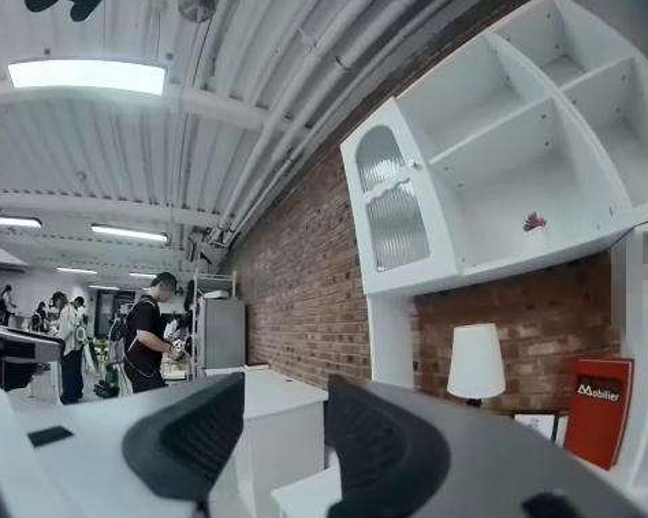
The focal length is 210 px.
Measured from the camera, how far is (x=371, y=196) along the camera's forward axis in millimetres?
713

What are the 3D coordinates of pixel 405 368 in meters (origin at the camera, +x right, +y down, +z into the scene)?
(0.319, 0.403, 0.715)

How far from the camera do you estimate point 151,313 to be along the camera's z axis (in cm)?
121.8

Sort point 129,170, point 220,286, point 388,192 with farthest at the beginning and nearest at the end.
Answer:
1. point 220,286
2. point 129,170
3. point 388,192

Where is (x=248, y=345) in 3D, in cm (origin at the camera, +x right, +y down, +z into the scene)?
(-95.6, 111.6, 239.9)

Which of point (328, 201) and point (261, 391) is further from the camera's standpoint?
point (328, 201)

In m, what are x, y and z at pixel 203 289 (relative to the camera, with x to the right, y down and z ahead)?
(-1.776, 0.432, 2.693)

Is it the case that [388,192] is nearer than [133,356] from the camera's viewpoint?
Yes

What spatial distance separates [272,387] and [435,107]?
175.0cm

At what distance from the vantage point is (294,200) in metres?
1.858

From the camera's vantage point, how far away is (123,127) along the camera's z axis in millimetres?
1238

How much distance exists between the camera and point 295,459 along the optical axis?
33.39 inches

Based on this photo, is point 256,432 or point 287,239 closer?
point 256,432

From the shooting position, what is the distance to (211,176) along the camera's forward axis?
222.8 cm

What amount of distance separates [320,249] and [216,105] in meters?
1.397

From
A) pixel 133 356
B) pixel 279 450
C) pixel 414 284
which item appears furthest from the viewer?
pixel 133 356

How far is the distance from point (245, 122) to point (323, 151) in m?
0.691

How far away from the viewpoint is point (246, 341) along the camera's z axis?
2.437 meters

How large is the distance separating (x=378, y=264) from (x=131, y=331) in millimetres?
1744

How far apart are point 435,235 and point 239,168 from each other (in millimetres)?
2312

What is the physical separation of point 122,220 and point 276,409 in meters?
3.861

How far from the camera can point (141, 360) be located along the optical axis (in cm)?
107.4

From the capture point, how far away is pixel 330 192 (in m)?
1.447
